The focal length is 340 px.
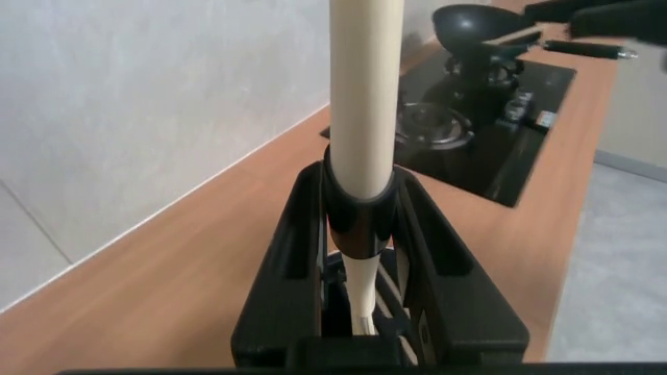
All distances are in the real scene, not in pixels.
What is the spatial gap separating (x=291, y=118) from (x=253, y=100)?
0.107m

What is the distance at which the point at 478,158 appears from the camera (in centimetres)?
59.1

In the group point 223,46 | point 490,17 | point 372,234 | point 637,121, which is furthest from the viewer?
point 637,121

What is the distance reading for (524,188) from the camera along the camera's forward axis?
1.769 ft

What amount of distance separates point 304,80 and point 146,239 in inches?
15.83

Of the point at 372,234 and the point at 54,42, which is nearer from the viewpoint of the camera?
the point at 372,234

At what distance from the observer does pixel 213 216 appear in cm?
58.3

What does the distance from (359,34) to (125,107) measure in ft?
1.676

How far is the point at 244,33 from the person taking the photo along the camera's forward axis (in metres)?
0.543

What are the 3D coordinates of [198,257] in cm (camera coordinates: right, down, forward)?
(-20.4, 10.5, 51.9)

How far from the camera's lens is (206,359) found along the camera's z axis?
391 mm

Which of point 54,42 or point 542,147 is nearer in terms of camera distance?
point 54,42

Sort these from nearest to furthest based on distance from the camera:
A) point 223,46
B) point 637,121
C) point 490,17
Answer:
point 223,46 → point 490,17 → point 637,121

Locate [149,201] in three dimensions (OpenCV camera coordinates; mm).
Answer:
(-306, 21, 568)

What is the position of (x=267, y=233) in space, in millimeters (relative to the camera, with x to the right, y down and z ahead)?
(-106, 73, 554)

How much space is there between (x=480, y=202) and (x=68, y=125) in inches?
23.13

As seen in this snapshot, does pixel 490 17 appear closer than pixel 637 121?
Yes

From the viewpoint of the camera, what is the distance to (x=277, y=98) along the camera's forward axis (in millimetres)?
650

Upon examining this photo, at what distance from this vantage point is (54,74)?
41.5cm

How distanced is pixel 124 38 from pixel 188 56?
8.3 centimetres

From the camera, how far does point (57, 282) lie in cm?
48.1

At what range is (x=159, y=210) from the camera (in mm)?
590

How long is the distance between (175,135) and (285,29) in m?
0.259
